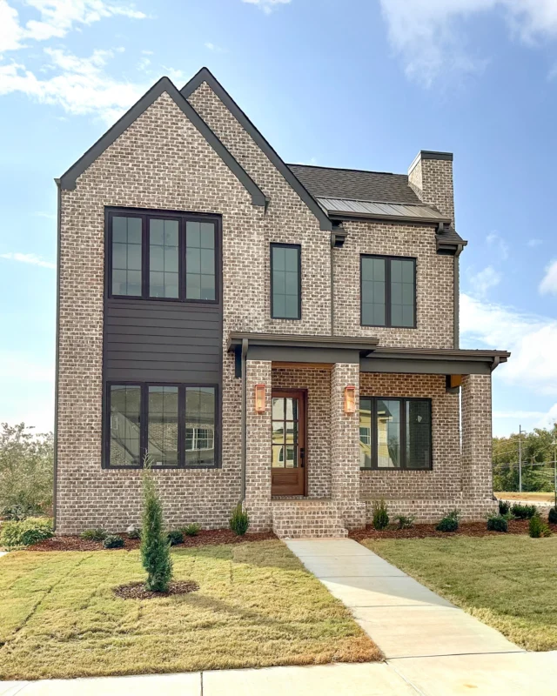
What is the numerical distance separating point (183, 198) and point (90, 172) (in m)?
1.99

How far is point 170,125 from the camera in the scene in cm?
1530

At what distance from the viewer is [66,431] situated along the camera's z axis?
1430cm

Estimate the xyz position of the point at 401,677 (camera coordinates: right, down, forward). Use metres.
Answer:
(1.05, 2.82, 6.09)

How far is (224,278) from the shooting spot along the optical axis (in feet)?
50.0

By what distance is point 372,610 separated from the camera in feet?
26.9

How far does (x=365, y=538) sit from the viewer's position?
1341cm

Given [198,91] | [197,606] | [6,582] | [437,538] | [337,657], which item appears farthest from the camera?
[198,91]

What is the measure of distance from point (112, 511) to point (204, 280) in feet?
16.8

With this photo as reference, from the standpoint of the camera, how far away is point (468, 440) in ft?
52.7

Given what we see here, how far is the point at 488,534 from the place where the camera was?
14.1 metres

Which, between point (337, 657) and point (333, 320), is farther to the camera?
point (333, 320)

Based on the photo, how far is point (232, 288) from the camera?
50.2ft

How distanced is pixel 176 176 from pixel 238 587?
30.5 ft

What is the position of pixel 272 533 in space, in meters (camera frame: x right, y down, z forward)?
(-0.11, 3.57, 13.70)

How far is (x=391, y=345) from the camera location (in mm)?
17250

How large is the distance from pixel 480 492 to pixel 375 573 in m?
6.28

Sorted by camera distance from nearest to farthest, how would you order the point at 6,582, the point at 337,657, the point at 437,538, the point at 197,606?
the point at 337,657
the point at 197,606
the point at 6,582
the point at 437,538

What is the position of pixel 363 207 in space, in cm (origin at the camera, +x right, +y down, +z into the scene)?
(214, -355, 1800)

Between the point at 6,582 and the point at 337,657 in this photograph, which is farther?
the point at 6,582

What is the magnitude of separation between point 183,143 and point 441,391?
8455mm

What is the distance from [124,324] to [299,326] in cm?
393

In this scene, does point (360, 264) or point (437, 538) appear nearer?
point (437, 538)
